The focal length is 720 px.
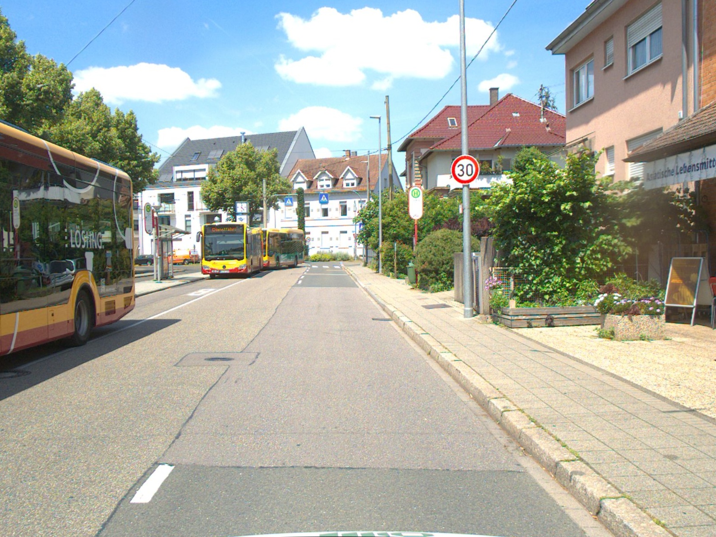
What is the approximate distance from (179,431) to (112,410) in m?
1.28

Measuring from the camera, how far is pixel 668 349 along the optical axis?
1029 cm

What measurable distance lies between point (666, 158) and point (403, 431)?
9.09 meters

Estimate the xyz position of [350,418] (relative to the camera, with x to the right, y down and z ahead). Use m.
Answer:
(-0.08, 1.40, 7.06)

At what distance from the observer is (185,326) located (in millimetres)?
15510

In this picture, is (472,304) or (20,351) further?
(472,304)

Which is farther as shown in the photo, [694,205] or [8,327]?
[694,205]

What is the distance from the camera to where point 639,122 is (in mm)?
17860

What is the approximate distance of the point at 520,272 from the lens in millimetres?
14490

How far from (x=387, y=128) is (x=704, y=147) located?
31848mm

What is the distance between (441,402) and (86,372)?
4.79m

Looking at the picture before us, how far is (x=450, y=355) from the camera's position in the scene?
1051 centimetres

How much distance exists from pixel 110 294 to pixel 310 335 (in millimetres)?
3842

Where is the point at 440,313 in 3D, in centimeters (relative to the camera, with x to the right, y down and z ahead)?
(189, 100, 1676)

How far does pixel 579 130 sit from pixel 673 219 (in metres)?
8.44

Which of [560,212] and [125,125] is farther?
[125,125]

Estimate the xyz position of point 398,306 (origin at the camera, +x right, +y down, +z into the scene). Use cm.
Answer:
(106, 98, 1927)

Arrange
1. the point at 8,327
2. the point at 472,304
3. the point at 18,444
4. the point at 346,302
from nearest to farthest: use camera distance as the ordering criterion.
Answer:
the point at 18,444 → the point at 8,327 → the point at 472,304 → the point at 346,302

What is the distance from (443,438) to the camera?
20.8ft

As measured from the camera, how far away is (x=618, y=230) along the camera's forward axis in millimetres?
14290

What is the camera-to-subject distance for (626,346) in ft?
35.4

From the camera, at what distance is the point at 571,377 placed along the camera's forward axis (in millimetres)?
8428

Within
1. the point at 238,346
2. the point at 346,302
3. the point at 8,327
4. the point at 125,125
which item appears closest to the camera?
the point at 8,327
